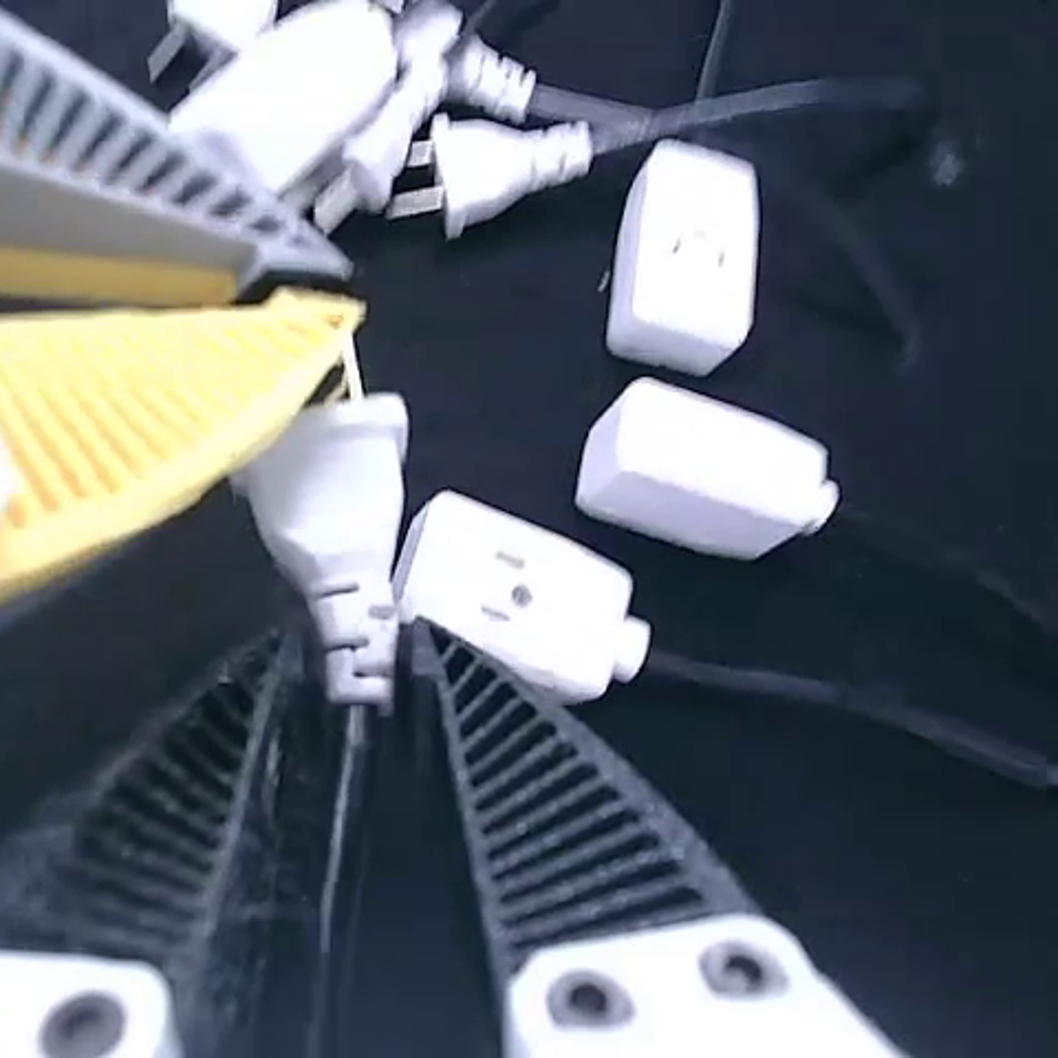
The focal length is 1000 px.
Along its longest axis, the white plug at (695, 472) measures 5.4 centimetres.
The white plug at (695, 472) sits 21.2 centimetres from the camera.
